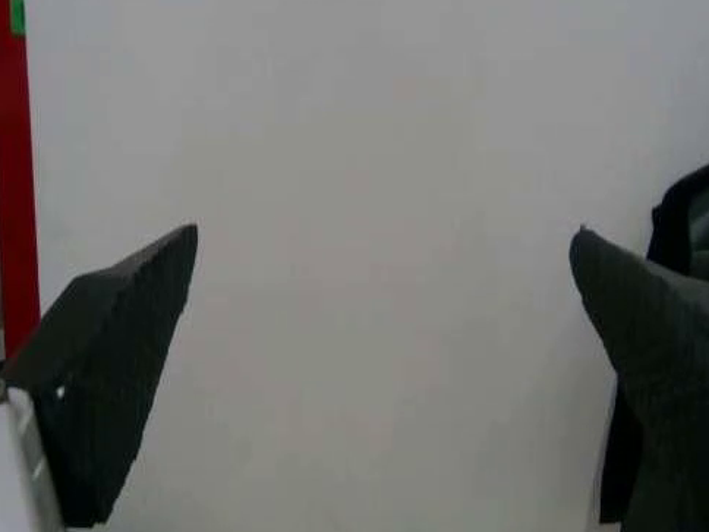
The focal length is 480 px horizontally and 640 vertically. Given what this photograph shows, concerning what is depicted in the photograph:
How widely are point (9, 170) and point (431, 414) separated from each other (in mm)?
602

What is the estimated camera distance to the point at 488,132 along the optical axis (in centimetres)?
43.3

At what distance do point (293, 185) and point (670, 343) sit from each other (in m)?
0.390

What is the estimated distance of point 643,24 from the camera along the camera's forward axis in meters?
0.404

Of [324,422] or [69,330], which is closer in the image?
[69,330]

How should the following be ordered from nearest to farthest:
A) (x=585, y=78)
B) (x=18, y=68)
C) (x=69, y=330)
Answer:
(x=69, y=330) → (x=585, y=78) → (x=18, y=68)

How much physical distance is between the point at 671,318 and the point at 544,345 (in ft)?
1.342

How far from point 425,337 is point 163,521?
34.6 centimetres

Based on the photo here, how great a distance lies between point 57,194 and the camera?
47.4cm

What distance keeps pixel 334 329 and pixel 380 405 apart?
7.8 cm

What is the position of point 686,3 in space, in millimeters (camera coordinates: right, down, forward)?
(279, -165, 399)

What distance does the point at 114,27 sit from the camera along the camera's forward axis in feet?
1.418

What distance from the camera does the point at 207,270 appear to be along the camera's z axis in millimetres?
481

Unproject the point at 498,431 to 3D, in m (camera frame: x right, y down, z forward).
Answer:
(0.149, 0.128, 0.499)

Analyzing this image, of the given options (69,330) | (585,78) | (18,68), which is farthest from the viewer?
(18,68)

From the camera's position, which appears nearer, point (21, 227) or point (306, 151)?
point (306, 151)

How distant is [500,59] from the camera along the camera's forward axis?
0.418 metres

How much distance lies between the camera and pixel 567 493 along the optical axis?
1.672 ft

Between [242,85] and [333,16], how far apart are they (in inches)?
3.80

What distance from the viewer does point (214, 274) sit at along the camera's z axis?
18.97 inches

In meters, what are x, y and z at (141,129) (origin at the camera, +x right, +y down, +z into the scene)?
(-0.206, -0.099, 0.453)

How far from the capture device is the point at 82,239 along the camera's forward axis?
0.483m

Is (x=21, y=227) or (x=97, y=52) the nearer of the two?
(x=97, y=52)
